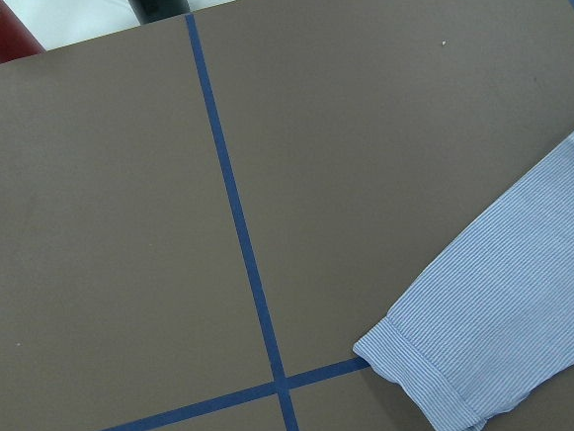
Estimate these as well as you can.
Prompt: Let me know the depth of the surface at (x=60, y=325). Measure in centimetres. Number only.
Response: 41.4

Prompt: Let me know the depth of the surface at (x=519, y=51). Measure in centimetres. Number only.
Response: 47.2

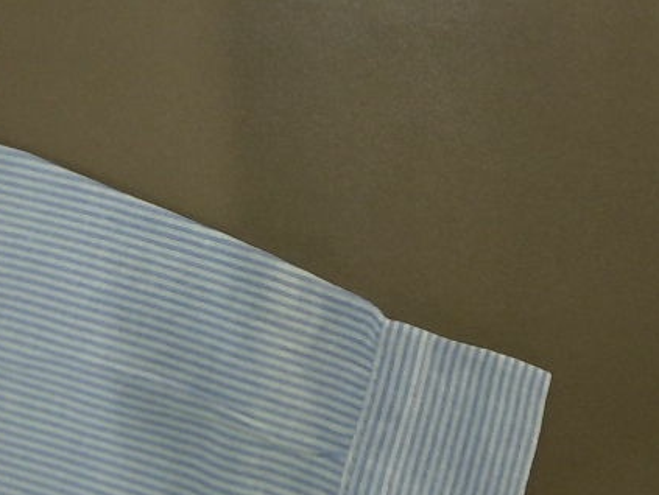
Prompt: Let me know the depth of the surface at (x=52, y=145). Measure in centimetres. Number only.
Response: 20.5

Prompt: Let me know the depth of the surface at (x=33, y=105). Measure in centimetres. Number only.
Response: 20.6

